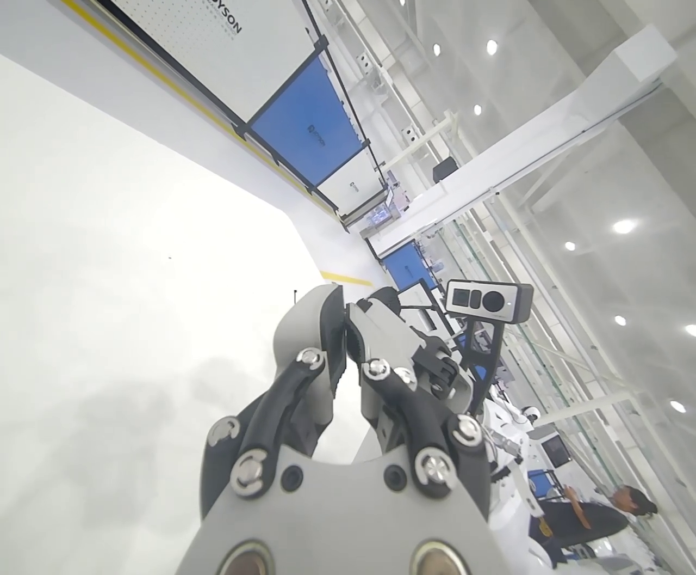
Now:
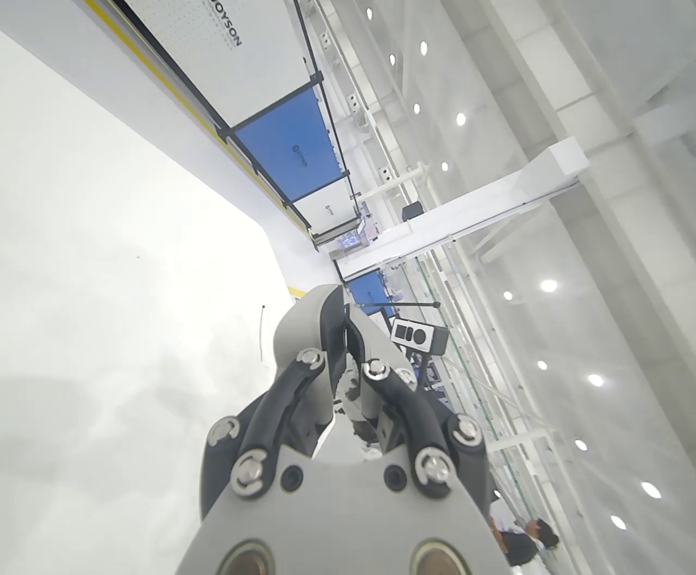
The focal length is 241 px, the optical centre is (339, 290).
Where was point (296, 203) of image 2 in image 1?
[320, 187]
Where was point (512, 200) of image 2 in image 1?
[567, 131]
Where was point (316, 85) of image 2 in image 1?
[322, 52]
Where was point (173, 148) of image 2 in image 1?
[196, 154]
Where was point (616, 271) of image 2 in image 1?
out of view
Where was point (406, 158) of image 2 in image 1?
[431, 111]
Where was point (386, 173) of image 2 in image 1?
[410, 133]
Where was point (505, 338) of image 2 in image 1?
[571, 295]
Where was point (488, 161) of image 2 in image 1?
[532, 91]
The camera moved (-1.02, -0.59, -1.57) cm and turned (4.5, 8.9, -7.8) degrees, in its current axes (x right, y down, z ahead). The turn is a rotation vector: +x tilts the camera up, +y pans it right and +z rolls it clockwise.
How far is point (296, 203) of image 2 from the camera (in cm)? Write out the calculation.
In image 1: (320, 187)
Lens distortion: small
With the camera's turn undone = (320, 187) rotated by (-4.5, -8.9, 7.8) degrees = (296, 203)
Disparity in x = 296 - 296 = 0 px, too small to triangulate
Estimated depth ~ 239.9 cm
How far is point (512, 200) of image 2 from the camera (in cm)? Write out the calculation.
In image 1: (567, 131)
Lens distortion: small
With the camera's turn undone = (567, 131) rotated by (-4.5, -8.9, 7.8) degrees = (512, 198)
Disparity in y = 198 - 200 = -2 px, too small to triangulate
Estimated depth ~ 291.2 cm
